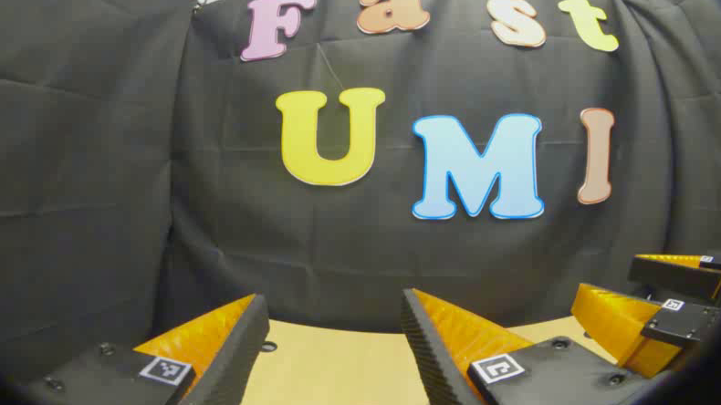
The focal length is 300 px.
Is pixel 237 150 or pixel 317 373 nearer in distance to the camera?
pixel 317 373

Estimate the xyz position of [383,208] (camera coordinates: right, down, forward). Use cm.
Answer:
(7.1, 2.1, 88.5)

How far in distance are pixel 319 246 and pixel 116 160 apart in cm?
76.4

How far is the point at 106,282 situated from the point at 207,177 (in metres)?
0.591

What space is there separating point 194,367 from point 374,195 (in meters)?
0.825

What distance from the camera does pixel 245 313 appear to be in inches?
4.86

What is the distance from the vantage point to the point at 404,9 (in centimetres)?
84.1

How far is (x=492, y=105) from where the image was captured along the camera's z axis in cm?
81.4

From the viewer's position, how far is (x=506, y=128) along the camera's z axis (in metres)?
0.808

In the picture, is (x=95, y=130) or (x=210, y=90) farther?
(x=210, y=90)

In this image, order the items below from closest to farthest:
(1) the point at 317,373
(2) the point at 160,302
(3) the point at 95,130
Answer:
1. (1) the point at 317,373
2. (3) the point at 95,130
3. (2) the point at 160,302

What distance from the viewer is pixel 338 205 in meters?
0.902

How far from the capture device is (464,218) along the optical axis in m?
0.842

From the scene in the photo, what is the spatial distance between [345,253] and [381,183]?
269 mm

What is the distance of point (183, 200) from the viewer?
97.6cm

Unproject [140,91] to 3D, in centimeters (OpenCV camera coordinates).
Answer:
(-79.7, -43.0, 75.9)

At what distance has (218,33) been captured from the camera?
0.916 m

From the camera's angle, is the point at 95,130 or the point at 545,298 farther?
the point at 545,298

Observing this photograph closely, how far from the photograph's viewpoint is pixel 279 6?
2.929 feet

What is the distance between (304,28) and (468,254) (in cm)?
105.7

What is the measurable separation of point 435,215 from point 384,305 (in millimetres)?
359

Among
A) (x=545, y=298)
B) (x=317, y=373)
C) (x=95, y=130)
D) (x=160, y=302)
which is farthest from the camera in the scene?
(x=160, y=302)

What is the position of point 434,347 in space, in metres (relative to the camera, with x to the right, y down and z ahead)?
(0.030, 0.064, 0.098)
